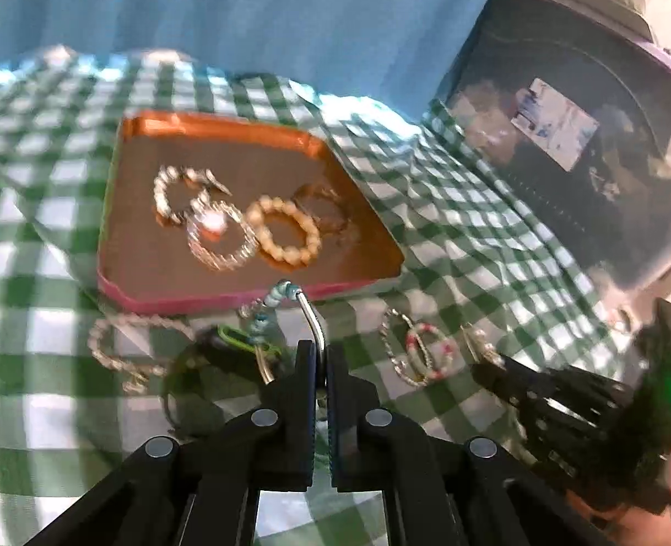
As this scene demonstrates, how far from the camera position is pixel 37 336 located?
14.0cm

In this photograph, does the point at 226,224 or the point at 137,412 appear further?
the point at 226,224

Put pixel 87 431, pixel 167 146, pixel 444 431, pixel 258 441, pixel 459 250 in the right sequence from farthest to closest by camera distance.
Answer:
pixel 459 250, pixel 167 146, pixel 444 431, pixel 87 431, pixel 258 441

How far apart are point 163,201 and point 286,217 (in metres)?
0.111

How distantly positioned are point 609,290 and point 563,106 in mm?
317

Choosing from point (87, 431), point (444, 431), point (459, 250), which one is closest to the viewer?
point (87, 431)

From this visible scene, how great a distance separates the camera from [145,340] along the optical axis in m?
0.178

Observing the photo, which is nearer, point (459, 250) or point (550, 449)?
point (550, 449)

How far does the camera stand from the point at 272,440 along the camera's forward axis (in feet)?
0.229

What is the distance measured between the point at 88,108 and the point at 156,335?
31.8 cm

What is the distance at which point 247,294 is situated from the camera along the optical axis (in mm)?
216

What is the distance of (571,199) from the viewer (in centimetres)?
46.1

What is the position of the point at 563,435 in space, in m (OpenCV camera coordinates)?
(0.136, 0.097, 0.150)

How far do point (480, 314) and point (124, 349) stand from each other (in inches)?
12.07

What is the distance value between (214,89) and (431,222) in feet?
1.208

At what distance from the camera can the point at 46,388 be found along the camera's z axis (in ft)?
0.418

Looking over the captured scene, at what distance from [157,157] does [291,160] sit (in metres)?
0.156

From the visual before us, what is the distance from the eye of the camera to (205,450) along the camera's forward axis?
0.202ft

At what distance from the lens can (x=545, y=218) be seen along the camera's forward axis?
1.682 ft

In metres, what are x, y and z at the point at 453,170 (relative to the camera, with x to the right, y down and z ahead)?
(0.224, -0.189, 0.590)

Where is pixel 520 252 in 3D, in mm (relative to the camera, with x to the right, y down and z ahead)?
(285, -28, 465)

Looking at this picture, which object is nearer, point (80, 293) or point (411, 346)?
point (80, 293)

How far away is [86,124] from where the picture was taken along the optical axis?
272mm
